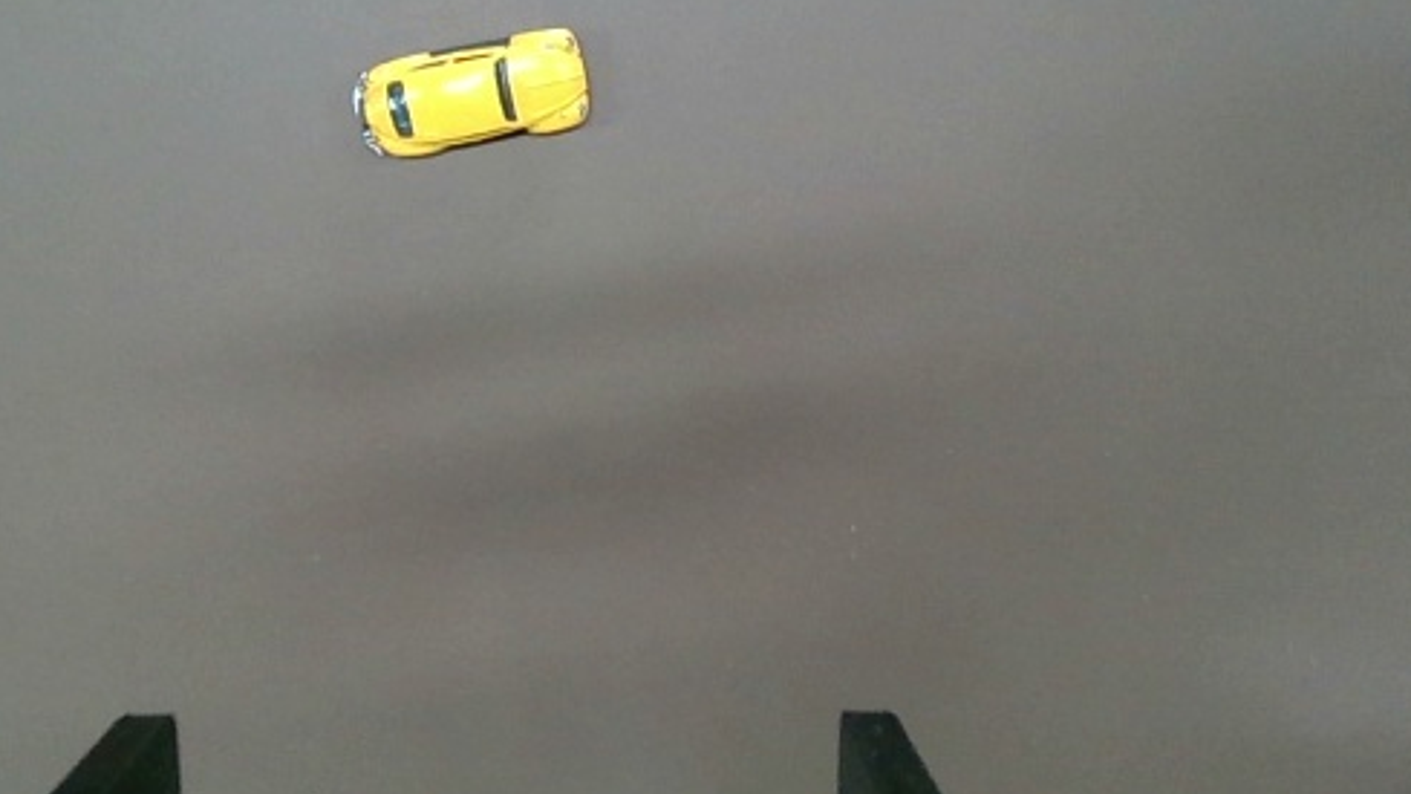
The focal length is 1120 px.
The true width of the car seen at x=520, y=85 is 4.5 centimeters.
In the real world, the longest dimension of the car seen at x=520, y=85 is about 11.1 centimeters.
